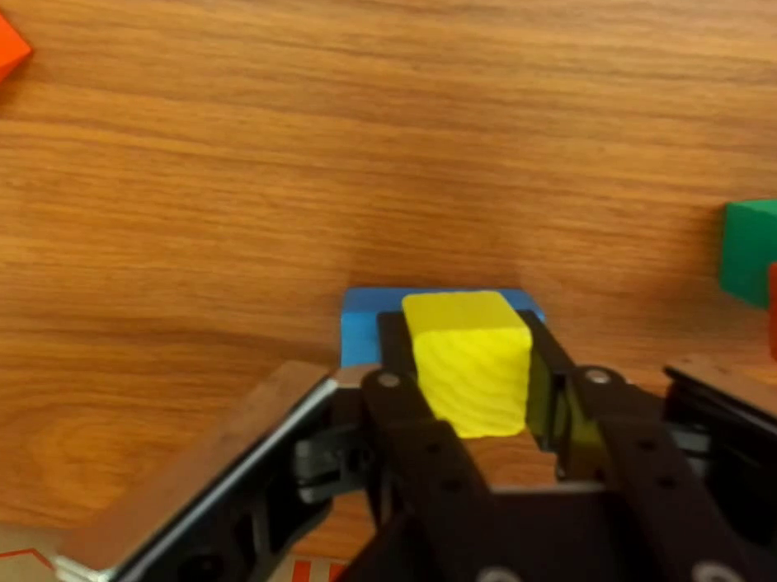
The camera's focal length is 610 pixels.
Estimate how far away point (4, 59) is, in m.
0.190
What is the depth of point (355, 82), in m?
0.199
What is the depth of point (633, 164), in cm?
20.4
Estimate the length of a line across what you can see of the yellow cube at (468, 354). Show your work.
Physical size ≈ 4.1 cm
Endpoints: (465, 292), (473, 437)
Apparent size = sqrt((473 - 465)^2 + (437 - 292)^2) = 145 px
